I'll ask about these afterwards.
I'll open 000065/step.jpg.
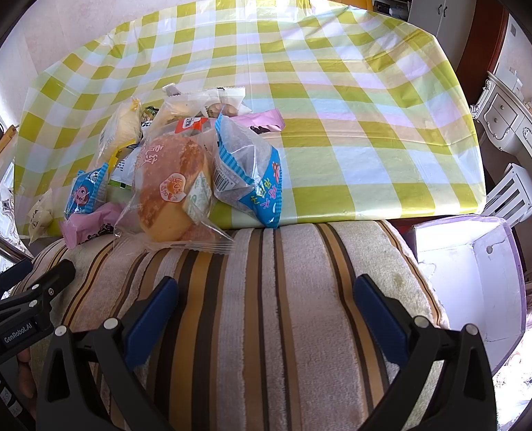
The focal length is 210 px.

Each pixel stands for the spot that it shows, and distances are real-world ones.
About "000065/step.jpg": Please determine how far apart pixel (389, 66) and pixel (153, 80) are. 50.1 centimetres
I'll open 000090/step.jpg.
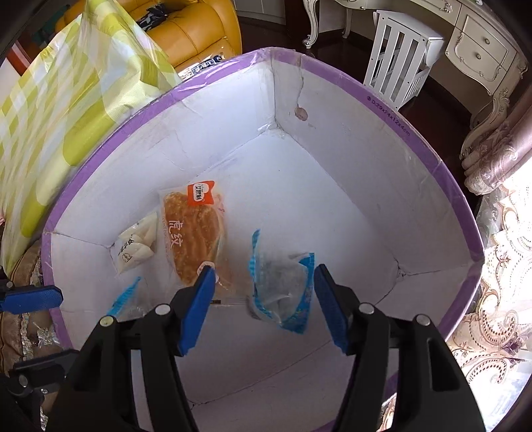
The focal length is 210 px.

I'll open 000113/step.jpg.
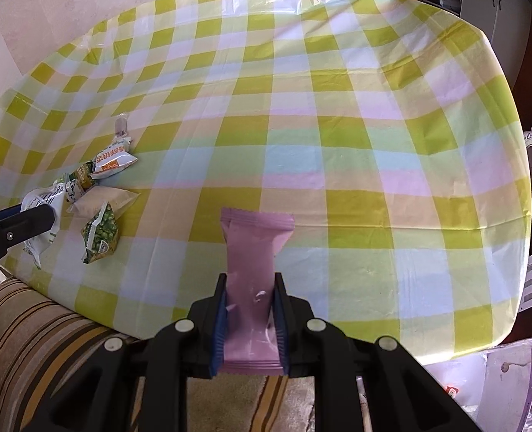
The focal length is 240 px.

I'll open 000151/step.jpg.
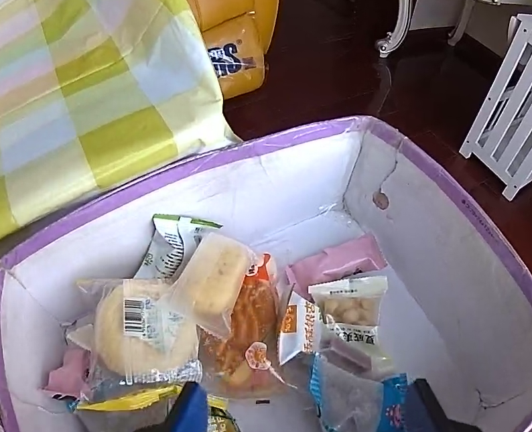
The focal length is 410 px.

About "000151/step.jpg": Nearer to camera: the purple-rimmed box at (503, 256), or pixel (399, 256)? the purple-rimmed box at (503, 256)
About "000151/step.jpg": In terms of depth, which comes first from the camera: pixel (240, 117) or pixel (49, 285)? pixel (49, 285)
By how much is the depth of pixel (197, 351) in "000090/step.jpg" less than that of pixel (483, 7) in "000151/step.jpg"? 123.6 centimetres
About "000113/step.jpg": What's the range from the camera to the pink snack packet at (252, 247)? 10.8 centimetres
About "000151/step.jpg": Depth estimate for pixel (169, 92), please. 28.0 centimetres
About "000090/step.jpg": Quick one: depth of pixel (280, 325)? 17.4 centimetres
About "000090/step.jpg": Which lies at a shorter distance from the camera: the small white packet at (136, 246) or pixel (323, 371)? pixel (323, 371)
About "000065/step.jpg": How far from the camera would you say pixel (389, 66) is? 29.6 centimetres
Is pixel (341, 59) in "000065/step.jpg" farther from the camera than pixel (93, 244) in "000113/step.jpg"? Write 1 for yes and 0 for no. 1
